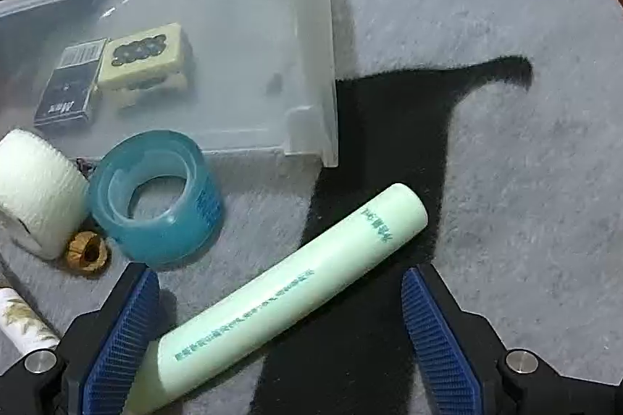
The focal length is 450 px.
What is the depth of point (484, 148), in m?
0.132
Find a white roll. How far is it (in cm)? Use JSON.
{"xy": [25, 185], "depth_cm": 11.4}
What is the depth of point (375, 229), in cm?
11.2
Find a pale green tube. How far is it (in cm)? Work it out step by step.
Pixel: (211, 342)
Edges: (256, 277), (289, 327)
Apparent size = sqrt((289 - 256)^2 + (327 - 277)^2) = 60 px
True size: about 1.5 cm
Depth = focal length * true size / apparent size = 450 * 1.5 / 60 = 11.2 cm
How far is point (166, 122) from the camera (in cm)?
13.9
